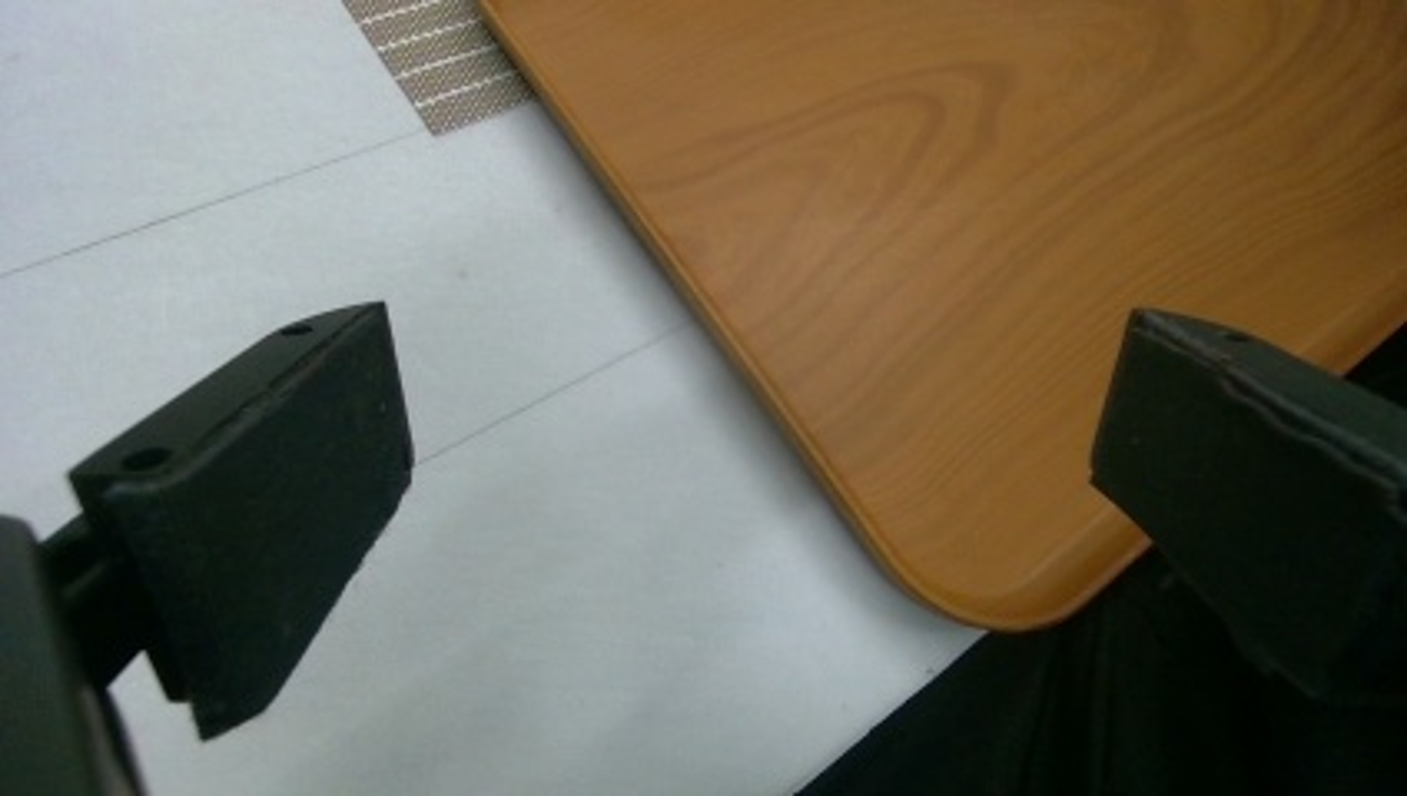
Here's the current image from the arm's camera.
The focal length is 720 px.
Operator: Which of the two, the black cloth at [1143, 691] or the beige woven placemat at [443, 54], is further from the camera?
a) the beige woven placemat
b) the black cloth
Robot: a
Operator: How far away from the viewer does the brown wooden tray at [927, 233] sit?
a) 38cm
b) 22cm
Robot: b
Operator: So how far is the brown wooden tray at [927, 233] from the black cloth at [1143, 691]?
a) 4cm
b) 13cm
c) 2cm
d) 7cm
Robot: b
